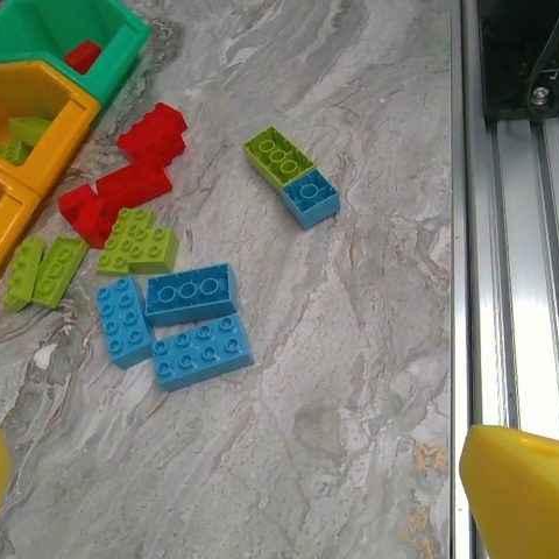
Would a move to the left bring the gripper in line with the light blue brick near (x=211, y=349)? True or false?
True
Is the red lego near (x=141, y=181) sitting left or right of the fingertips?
Left
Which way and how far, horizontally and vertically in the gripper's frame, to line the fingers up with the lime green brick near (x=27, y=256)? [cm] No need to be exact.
Left 18 cm; down 8 cm
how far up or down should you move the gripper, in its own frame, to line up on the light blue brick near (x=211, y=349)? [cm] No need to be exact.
Down 10 cm
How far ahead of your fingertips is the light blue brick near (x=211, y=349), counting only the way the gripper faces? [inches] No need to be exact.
7 in
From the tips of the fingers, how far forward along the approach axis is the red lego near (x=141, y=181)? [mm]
330 mm
